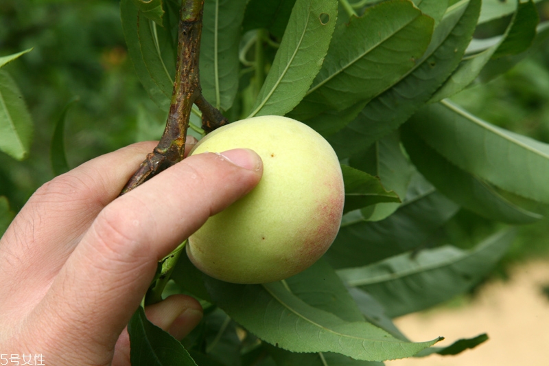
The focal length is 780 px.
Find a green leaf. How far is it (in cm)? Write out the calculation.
Pixel: (305, 323)
Endpoints: (208, 290), (429, 346)
Span in the image = sqrt((429 - 208)^2 + (346 - 290)^2) = 228 px
Physical span ≈ 8.6 cm
Distance from the camera = focal length * physical span / span in the image = 780 * 8.6 / 228 = 29.4 cm
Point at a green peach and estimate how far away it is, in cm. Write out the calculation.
Pixel: (273, 204)
Endpoints: (239, 282), (306, 126)
Span in the image = sqrt((306 - 239)^2 + (282 - 126)^2) = 170 px
Physical span ≈ 5.8 cm
Distance from the camera = focal length * physical span / span in the image = 780 * 5.8 / 170 = 26.6 cm
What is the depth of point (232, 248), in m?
0.263
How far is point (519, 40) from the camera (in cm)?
31.8
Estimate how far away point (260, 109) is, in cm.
29.9
